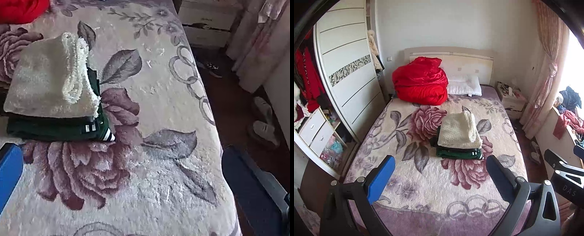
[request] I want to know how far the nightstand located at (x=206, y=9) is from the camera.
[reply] Roughly 180.7 cm.
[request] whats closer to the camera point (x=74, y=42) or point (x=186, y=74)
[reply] Point (x=74, y=42).
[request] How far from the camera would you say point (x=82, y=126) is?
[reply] Roughly 85.3 cm.
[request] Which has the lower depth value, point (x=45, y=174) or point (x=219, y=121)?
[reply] Point (x=45, y=174).
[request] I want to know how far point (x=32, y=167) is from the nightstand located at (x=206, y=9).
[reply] Roughly 172.7 cm.
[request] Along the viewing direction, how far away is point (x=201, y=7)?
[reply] Roughly 178.7 cm.
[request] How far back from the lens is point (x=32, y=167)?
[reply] Roughly 78.6 cm.
